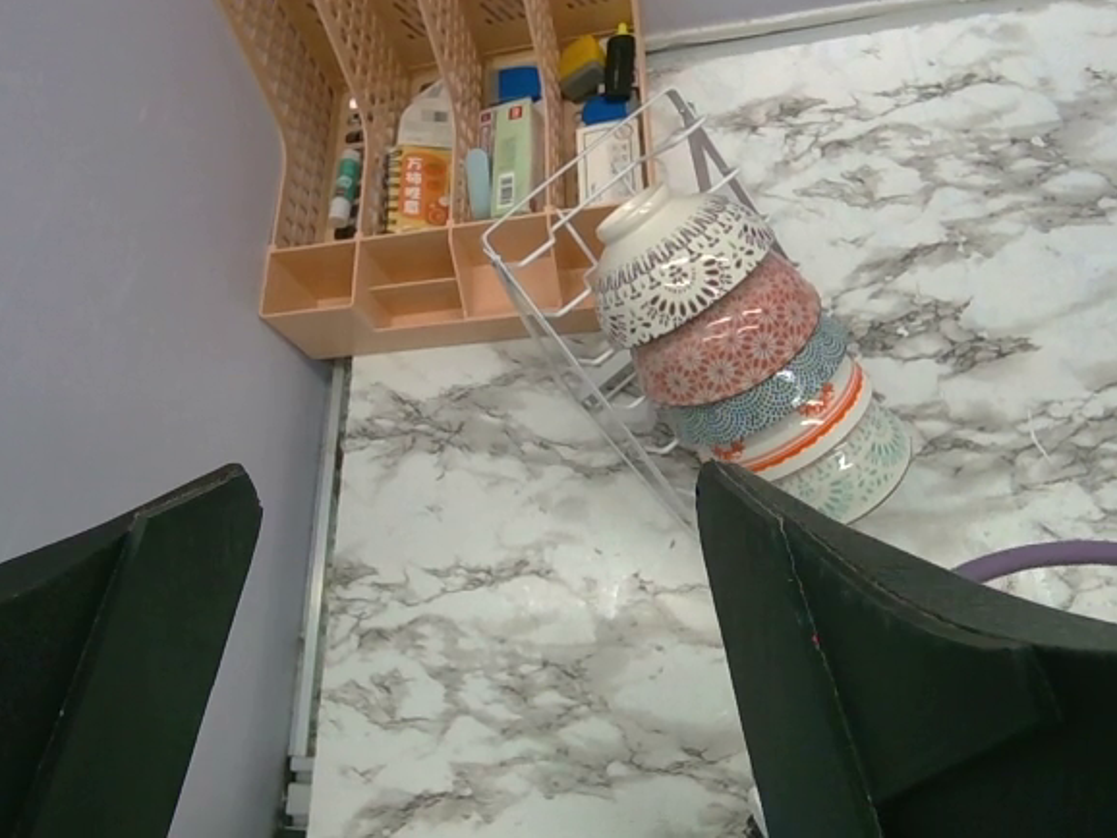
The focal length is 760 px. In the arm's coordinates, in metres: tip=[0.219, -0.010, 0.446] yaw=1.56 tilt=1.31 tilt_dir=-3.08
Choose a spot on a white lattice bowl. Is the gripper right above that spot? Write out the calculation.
White lattice bowl: pixel (675, 253)
Where the gripper would land: (644, 655)
Offset right in the image: about 0.046 m
Offset up in the image: about 0.178 m
Image right, in the arm's axes = (cos(yaw), sin(yaw)) = (cos(1.56), sin(1.56)) = (0.011, 1.000)
Image up, in the arm's axes = (-sin(yaw), cos(yaw)) = (-1.000, 0.011)
Move = offset right * image right + offset up * image up = 0.046 * (0.011, 1.000) + 0.178 * (-1.000, 0.011) = (-0.177, 0.048) m
New position = tip + move = (0.219, -0.010) + (-0.177, 0.048) = (0.042, 0.038) m
Length of the move = sqrt((-0.177)^2 + 0.048^2) = 0.183 m
Lined up (within 0.02 m)? 0.183 >= 0.02, so no
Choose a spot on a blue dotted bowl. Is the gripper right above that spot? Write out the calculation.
Blue dotted bowl: pixel (710, 423)
Where the gripper would land: (644, 655)
Offset right in the image: about 0.057 m
Offset up in the image: about 0.110 m
Image right, in the arm's axes = (cos(yaw), sin(yaw)) = (cos(1.56), sin(1.56)) = (0.011, 1.000)
Image up, in the arm's axes = (-sin(yaw), cos(yaw)) = (-1.000, 0.011)
Move = offset right * image right + offset up * image up = 0.057 * (0.011, 1.000) + 0.110 * (-1.000, 0.011) = (-0.109, 0.058) m
New position = tip + move = (0.219, -0.010) + (-0.109, 0.058) = (0.110, 0.048) m
Length of the move = sqrt((-0.109)^2 + 0.058^2) = 0.123 m
Lined up (within 0.02 m)? 0.123 >= 0.02, so no
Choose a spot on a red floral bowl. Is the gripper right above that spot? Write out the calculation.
Red floral bowl: pixel (762, 325)
Where the gripper would land: (644, 655)
Offset right in the image: about 0.087 m
Offset up in the image: about 0.146 m
Image right, in the arm's axes = (cos(yaw), sin(yaw)) = (cos(1.56), sin(1.56)) = (0.011, 1.000)
Image up, in the arm's axes = (-sin(yaw), cos(yaw)) = (-1.000, 0.011)
Move = offset right * image right + offset up * image up = 0.087 * (0.011, 1.000) + 0.146 * (-1.000, 0.011) = (-0.145, 0.089) m
New position = tip + move = (0.219, -0.010) + (-0.145, 0.089) = (0.074, 0.079) m
Length of the move = sqrt((-0.145)^2 + 0.089^2) = 0.170 m
Lined up (within 0.02 m)? 0.170 >= 0.02, so no
